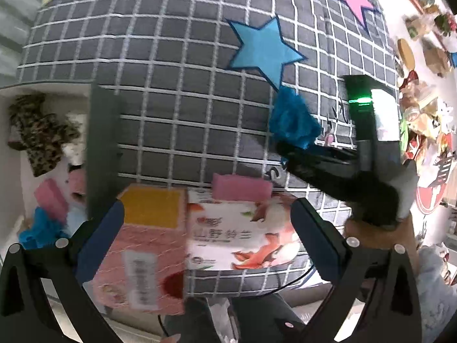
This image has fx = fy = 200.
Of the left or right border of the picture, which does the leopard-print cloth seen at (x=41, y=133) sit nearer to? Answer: left
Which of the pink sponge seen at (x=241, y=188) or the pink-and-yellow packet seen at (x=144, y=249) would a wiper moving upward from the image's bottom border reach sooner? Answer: the pink-and-yellow packet
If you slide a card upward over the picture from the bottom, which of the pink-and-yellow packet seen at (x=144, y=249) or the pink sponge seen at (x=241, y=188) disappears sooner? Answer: the pink-and-yellow packet
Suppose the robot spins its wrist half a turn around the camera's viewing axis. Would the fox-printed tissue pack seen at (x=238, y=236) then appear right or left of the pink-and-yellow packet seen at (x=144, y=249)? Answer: left
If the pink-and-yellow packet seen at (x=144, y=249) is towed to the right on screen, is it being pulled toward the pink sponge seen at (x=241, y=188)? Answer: yes
